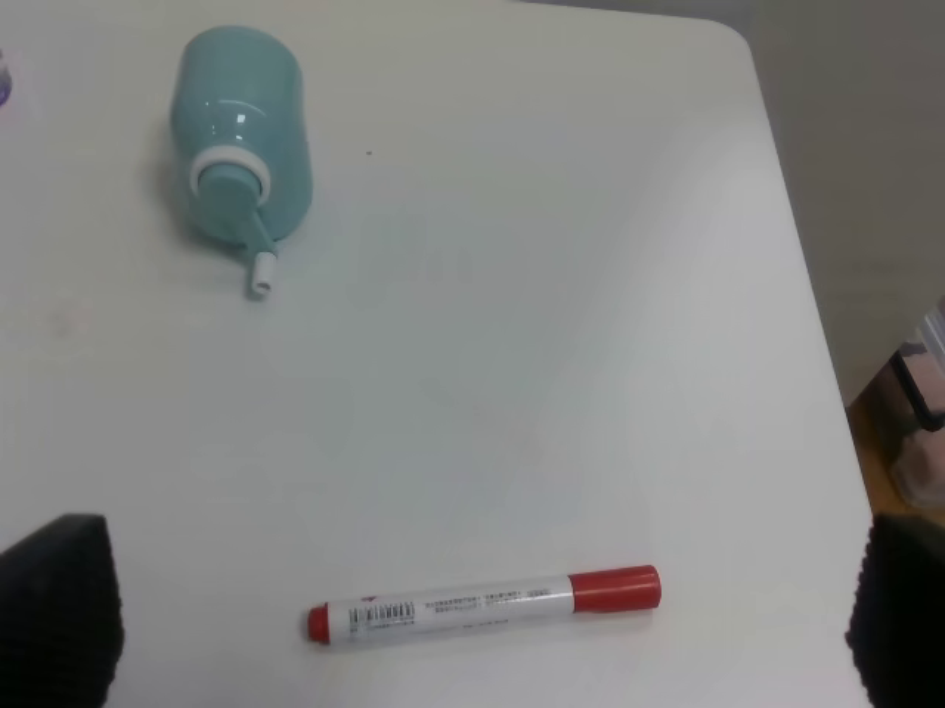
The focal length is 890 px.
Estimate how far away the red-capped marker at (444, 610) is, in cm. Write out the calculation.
Actual size ≈ 14.4 cm
Endpoints: (306, 627), (660, 586)
Size in the image = √((660 - 306)² + (627 - 586)²) = 356 px
Depth = focal length × actual size / size in the image = 890 × 14.4 / 356 = 36.0 cm
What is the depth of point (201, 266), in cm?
46.4
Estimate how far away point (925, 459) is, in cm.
126.2
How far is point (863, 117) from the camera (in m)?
0.789
